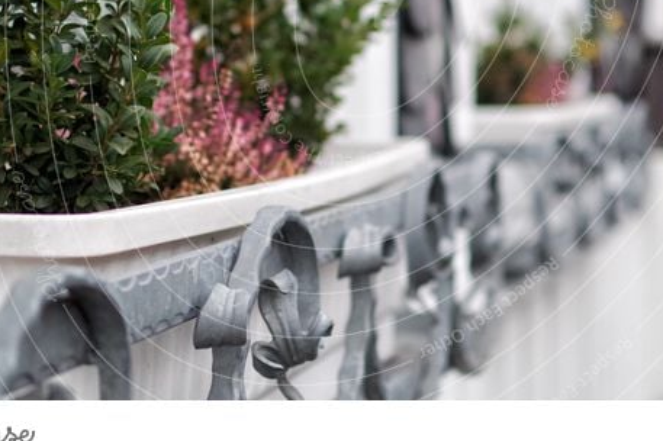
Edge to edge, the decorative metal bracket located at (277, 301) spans 76 mm.
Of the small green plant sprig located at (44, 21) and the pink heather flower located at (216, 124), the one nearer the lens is the small green plant sprig.
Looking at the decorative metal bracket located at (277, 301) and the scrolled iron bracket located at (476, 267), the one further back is the scrolled iron bracket.
